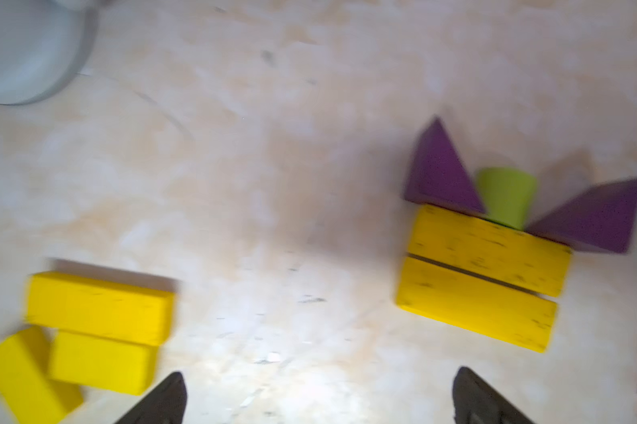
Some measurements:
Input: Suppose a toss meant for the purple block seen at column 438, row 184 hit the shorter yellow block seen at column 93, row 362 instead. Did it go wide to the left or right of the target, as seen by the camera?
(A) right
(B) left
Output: B
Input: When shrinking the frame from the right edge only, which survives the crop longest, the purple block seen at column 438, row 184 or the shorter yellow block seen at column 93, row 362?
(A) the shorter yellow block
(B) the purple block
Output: A
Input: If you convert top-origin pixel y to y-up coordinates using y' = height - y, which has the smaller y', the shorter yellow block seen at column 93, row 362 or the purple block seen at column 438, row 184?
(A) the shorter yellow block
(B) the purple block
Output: A
